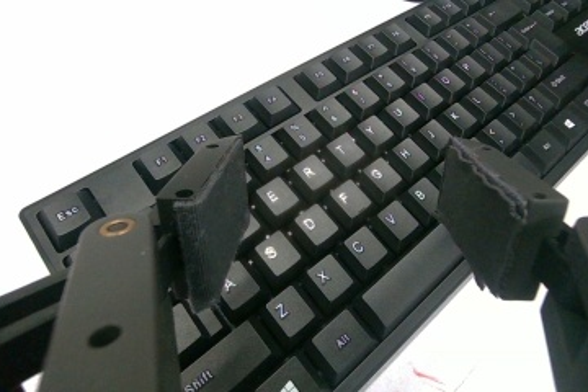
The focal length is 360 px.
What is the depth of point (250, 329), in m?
0.120
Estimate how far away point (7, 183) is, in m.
0.153
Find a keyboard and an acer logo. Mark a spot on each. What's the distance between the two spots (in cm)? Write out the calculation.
Keyboard: pixel (518, 74), depth ~ 19.6 cm
Acer logo: pixel (585, 26), depth ~ 23.3 cm
Difference in the image plane ~ 7.9 cm
Depth difference = 23.3 - 19.6 = 3.7 cm
Distance = sqrt(difference in the image plane**2 + depth difference**2) = sqrt(7.9**2 + 3.7**2) = 8.7 cm
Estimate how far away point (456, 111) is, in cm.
17.7
